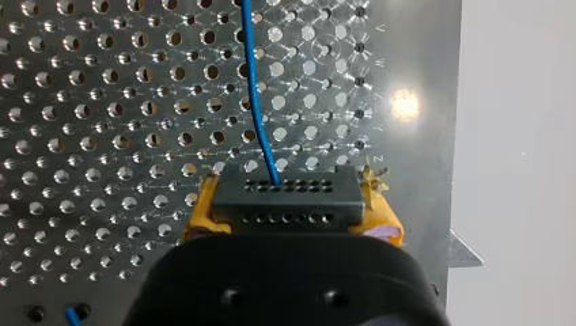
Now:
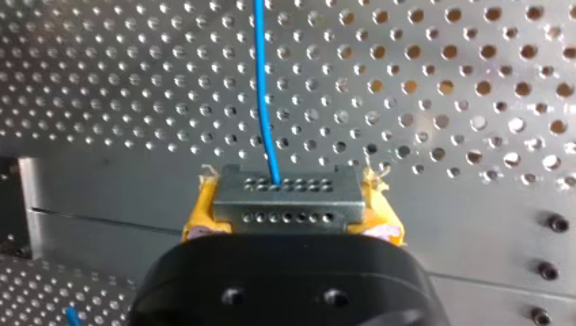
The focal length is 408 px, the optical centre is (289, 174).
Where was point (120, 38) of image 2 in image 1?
out of view
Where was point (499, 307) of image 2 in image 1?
out of view
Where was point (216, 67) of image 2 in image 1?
out of view
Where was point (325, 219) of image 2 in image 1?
moved
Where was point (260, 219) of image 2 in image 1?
moved
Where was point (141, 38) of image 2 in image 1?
out of view
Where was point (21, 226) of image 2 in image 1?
out of view
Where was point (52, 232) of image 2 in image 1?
out of view
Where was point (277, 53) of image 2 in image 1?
out of view
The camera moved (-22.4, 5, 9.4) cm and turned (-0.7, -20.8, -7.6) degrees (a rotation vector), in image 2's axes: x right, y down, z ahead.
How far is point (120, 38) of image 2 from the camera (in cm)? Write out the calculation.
In image 1: out of view, so can't triangulate
Estimated depth ≈ 33.0 cm
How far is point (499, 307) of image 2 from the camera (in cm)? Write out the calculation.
In image 1: out of view, so can't triangulate
Estimated depth ≈ 27.6 cm
